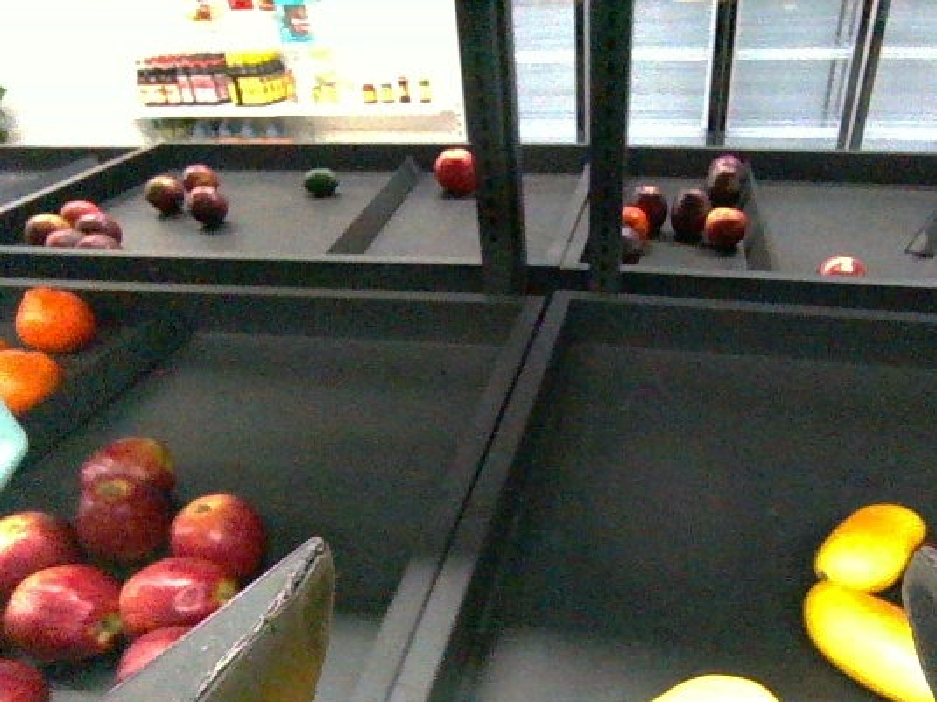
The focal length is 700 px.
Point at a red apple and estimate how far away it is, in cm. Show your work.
Position in the image: (63, 610)
Opposite edges: (62, 566), (62, 660)
Size in pixels = 660 - 566 = 94 px
Actual size ≈ 7.2 cm
Distance = focal length * actual size / size in pixels = 700 * 7.2 / 94 = 53.6 cm
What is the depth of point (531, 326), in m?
0.87
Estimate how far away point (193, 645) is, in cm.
7.5
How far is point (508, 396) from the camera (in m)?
0.75
